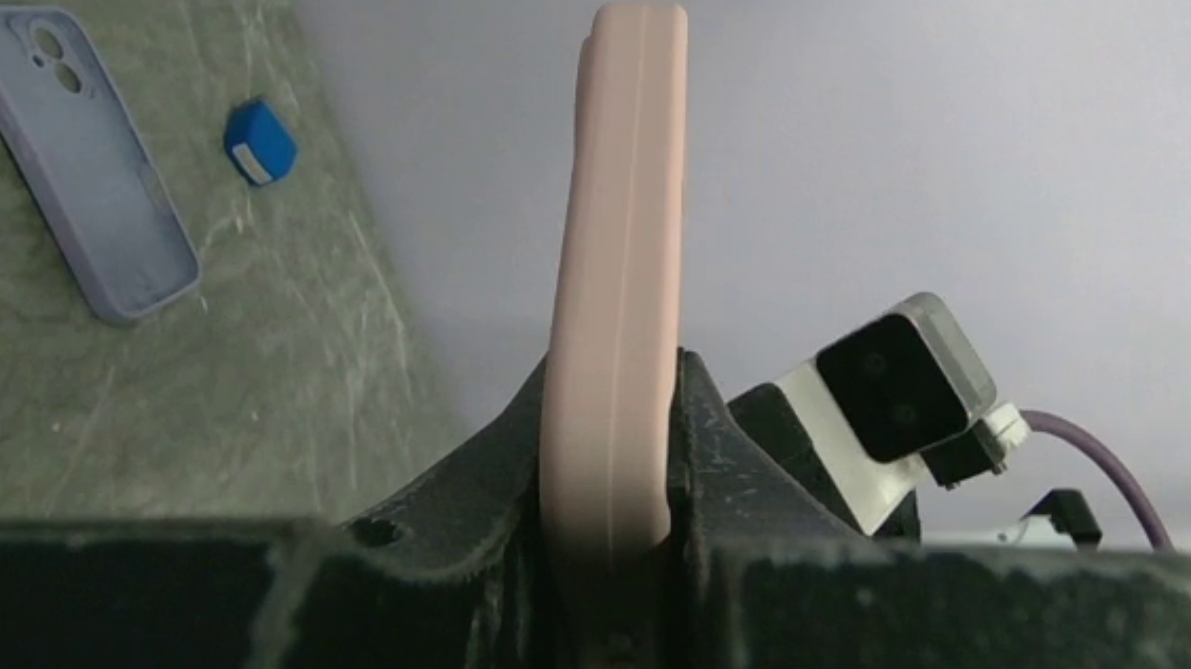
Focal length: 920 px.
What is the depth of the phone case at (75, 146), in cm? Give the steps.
Real size: about 15.4 cm
Endpoints: (1, 7), (161, 306)
Size in the image = sqrt((161 - 1)^2 + (306 - 7)^2) = 339 px
Depth = focal length * real size / size in the image = 920 * 15.4 / 339 = 41.8 cm
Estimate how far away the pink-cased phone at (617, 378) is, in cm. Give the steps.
Real size: about 1.2 cm
Endpoints: (547, 376), (674, 381)
Size in the image = sqrt((674 - 547)^2 + (381 - 376)^2) = 127 px
Depth = focal length * real size / size in the image = 920 * 1.2 / 127 = 8.7 cm
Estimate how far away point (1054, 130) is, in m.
0.764
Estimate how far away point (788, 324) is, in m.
0.797
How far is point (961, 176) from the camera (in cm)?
77.3
